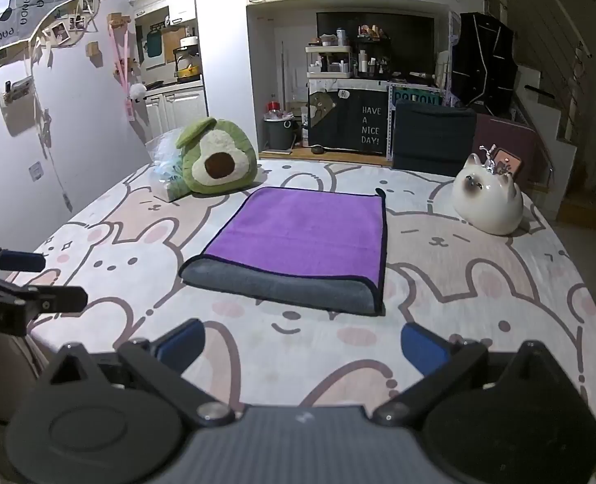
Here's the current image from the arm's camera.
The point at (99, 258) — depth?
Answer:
I'd say 51.4 centimetres.
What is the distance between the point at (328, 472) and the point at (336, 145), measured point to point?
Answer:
Around 243.1 centimetres, point to point.
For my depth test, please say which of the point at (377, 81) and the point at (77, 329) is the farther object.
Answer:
The point at (377, 81) is further away.
